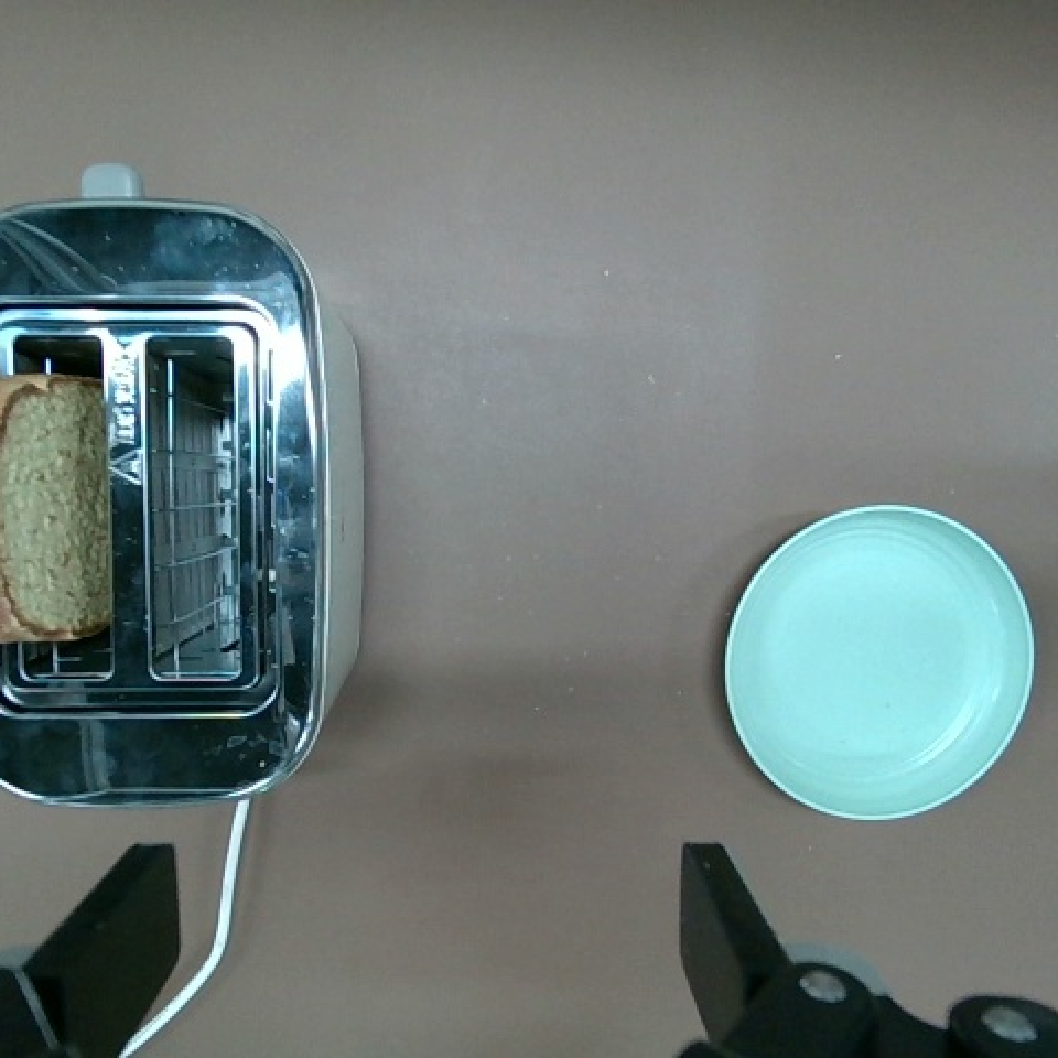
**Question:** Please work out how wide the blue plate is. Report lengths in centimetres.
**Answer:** 19

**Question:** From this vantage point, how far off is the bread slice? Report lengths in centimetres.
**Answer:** 31

